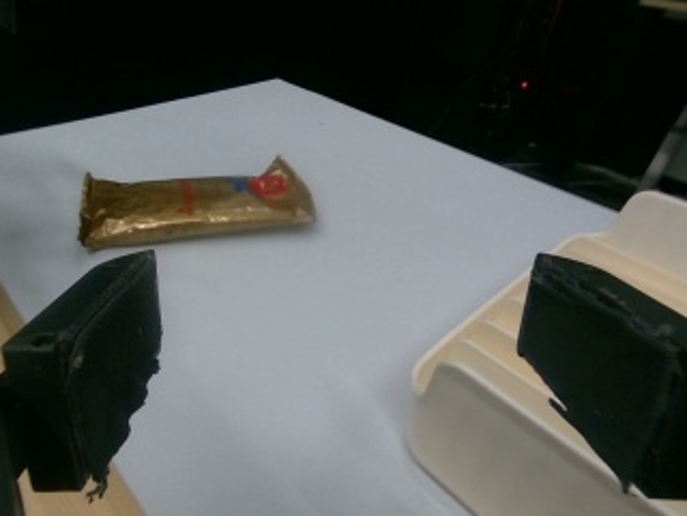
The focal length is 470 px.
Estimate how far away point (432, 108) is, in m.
1.673
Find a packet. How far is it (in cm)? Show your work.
Location: (147, 211)
Opposite edges: (80, 211), (309, 193)
Size in pixels = √((309 - 80)² + (211 - 193)²) = 230 px
True size ≈ 19.4 cm
Depth = focal length · true size / size in pixels = 470 · 19.4 / 230 = 39.6 cm
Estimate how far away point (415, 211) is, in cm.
45.1
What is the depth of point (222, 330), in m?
0.313
